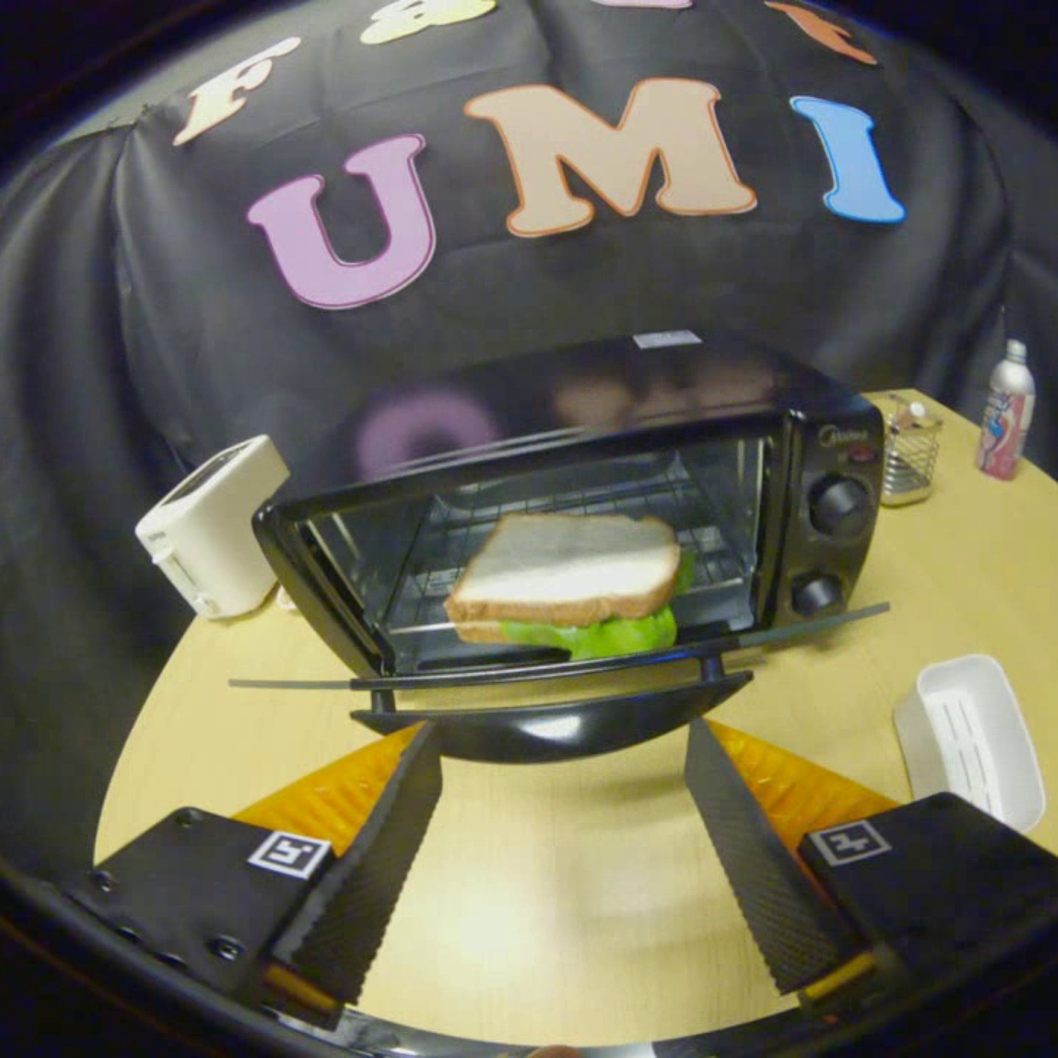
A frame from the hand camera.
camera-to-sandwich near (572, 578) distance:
26.1 cm.
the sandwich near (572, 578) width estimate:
12.7 cm.
